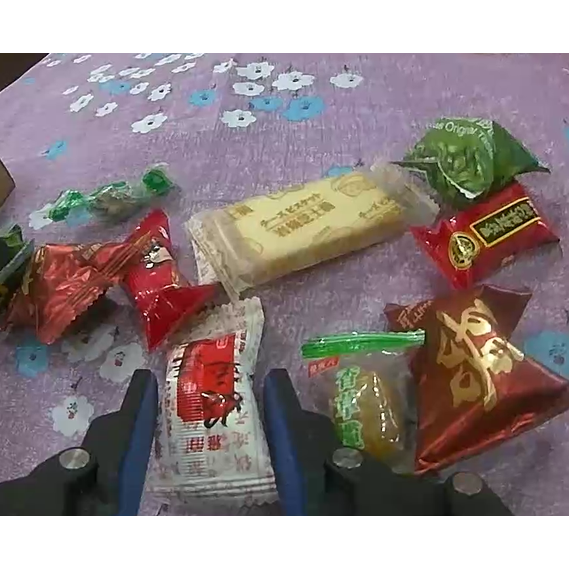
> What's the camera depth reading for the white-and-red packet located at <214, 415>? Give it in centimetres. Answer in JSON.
{"value_cm": 10.7}
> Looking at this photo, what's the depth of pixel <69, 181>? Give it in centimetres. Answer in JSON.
{"value_cm": 23.0}
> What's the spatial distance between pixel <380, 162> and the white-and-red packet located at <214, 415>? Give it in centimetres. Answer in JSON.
{"value_cm": 13.7}
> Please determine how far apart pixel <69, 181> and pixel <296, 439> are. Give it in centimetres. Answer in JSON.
{"value_cm": 22.6}
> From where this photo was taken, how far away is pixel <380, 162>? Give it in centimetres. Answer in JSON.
{"value_cm": 18.2}
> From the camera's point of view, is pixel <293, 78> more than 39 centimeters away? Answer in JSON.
{"value": false}
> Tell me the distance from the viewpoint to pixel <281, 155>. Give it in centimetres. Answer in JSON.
{"value_cm": 20.0}
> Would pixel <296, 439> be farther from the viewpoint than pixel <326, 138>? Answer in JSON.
{"value": false}
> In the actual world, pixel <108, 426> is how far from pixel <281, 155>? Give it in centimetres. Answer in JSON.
{"value_cm": 15.7}
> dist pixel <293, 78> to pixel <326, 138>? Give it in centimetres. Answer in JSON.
{"value_cm": 7.3}
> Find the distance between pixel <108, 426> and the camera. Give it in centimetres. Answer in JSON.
{"value_cm": 8.5}
